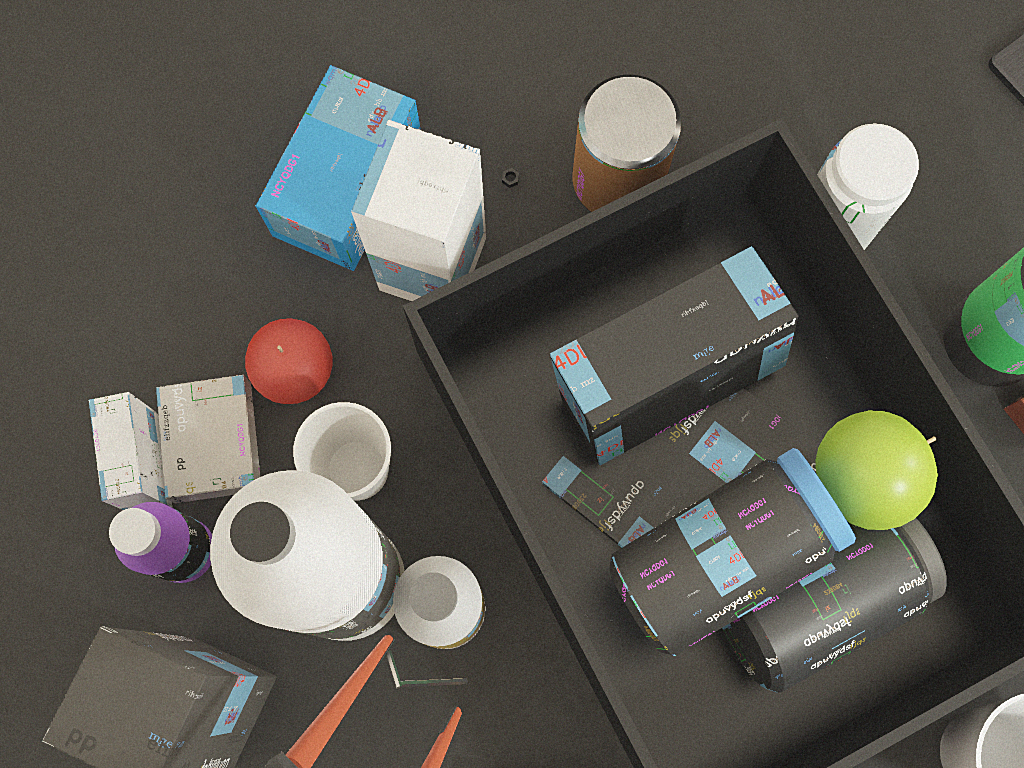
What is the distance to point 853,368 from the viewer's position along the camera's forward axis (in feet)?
3.076

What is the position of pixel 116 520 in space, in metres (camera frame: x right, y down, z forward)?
(-0.258, 0.089, 0.793)

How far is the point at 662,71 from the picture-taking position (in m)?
1.001

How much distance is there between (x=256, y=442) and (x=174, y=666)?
26.5 centimetres

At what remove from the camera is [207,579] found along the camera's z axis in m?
0.905

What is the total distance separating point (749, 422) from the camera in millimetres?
918

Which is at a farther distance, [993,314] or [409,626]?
[993,314]

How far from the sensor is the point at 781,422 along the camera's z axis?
0.918 meters

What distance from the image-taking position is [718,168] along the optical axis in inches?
34.28

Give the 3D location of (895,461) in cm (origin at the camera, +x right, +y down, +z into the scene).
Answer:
(24.2, 4.9, 76.5)

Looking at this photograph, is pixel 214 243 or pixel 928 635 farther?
pixel 214 243

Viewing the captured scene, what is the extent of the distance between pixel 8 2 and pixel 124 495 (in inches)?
18.16

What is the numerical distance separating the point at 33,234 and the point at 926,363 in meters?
0.687

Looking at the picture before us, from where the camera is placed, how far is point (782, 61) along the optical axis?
1003mm

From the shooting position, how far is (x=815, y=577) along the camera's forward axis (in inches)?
31.73

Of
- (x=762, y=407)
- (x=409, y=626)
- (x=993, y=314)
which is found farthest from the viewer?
(x=762, y=407)

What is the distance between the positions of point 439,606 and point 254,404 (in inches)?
10.36
